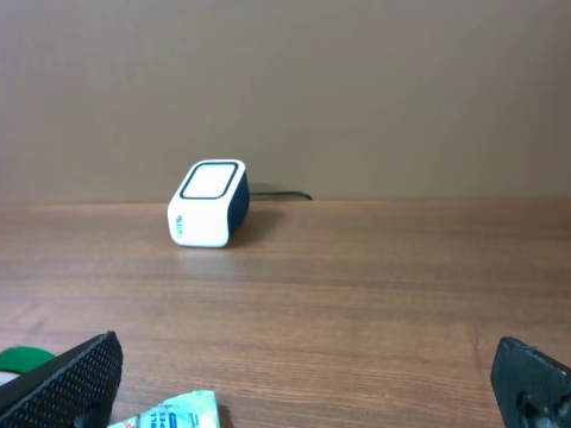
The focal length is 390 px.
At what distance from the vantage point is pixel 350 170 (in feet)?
1.998

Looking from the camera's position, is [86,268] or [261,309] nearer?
[261,309]

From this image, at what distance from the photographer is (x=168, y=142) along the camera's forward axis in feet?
2.149

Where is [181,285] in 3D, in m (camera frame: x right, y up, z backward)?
(-0.122, -0.085, -0.462)

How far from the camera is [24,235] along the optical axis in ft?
2.131

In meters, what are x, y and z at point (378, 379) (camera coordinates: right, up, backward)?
(0.075, -0.133, -0.304)

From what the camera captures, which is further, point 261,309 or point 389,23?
point 389,23

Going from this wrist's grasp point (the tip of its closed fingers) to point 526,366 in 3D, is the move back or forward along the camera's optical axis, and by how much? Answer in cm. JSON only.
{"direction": "back", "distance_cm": 1.7}

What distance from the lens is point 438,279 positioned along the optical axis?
410 millimetres

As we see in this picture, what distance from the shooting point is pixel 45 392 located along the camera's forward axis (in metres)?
0.071

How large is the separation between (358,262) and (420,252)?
0.077 meters

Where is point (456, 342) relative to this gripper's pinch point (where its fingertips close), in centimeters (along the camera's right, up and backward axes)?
(14.3, -7.8, -23.1)

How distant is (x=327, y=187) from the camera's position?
0.631 metres

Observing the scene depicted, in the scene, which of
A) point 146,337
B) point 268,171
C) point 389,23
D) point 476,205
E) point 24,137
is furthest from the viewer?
point 24,137

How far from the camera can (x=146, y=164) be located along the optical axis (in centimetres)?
68.5

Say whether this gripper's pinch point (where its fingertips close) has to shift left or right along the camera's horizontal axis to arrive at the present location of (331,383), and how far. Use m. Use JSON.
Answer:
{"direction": "right", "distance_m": 0.032}

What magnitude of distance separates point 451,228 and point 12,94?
740mm

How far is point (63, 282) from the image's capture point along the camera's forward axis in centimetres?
50.1

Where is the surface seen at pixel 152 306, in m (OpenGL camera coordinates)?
(-0.145, -0.101, -0.432)

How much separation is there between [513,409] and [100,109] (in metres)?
0.708

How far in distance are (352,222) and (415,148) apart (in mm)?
150

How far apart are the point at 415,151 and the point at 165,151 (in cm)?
40.9

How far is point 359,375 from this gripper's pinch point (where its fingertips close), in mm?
243

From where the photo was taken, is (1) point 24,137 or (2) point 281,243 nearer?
(2) point 281,243

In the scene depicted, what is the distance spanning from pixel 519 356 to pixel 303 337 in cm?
29.2

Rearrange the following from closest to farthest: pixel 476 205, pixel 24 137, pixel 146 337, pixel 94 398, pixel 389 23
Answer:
pixel 94 398 < pixel 146 337 < pixel 389 23 < pixel 476 205 < pixel 24 137

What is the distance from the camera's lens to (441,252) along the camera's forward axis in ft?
1.493
